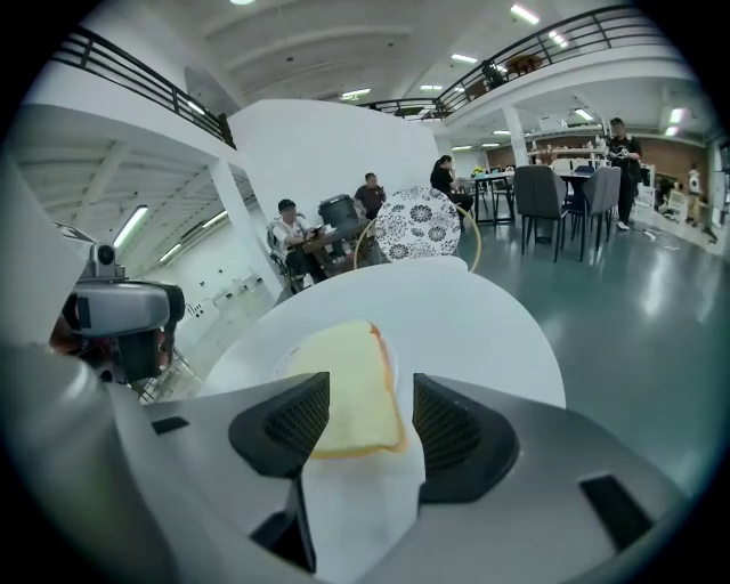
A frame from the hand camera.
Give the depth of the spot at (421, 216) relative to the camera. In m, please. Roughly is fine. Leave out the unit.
0.7
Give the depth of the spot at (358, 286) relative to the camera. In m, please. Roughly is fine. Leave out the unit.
0.3
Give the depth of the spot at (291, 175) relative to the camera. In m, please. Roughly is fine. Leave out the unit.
2.6
